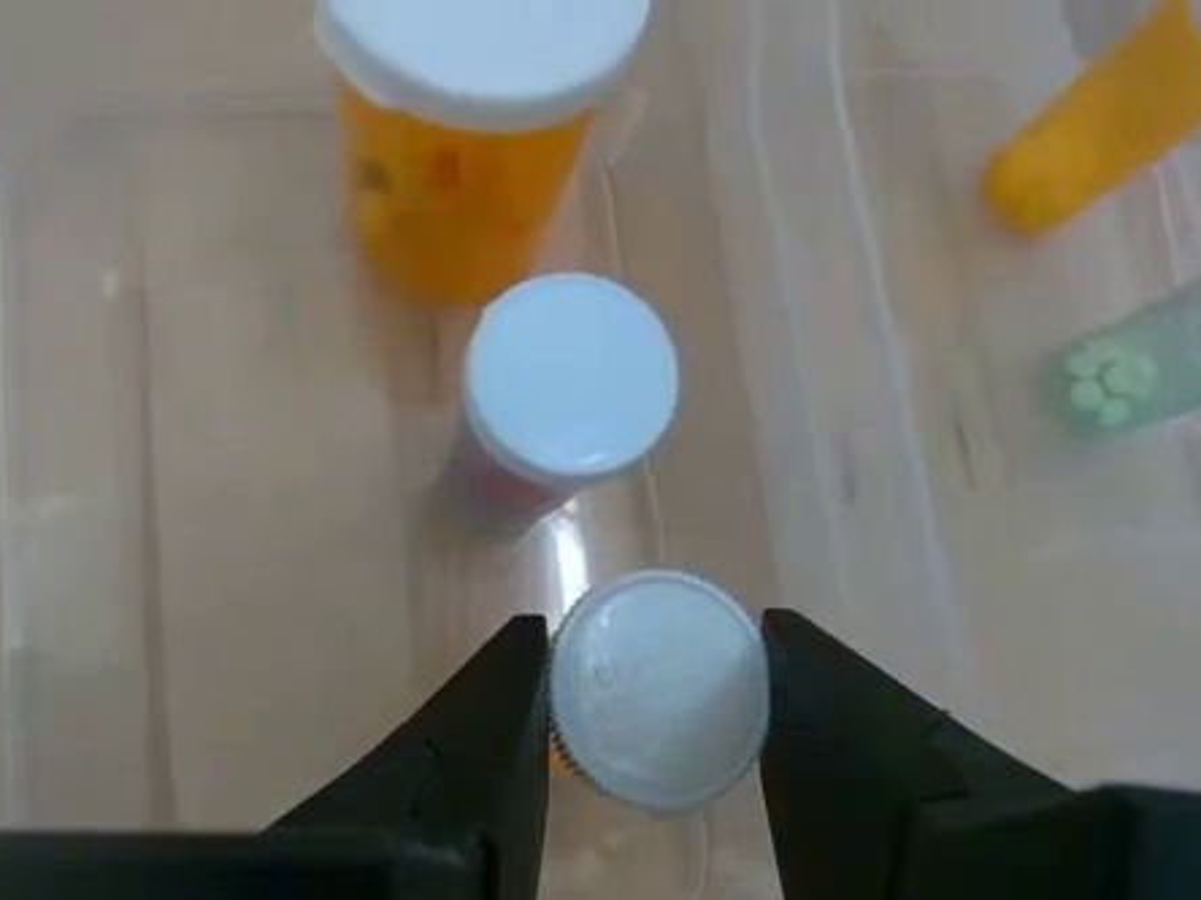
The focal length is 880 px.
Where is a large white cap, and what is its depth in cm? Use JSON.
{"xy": [569, 360], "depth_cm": 10.6}
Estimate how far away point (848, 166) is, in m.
0.20
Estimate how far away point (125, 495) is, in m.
0.16
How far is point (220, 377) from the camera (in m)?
0.17
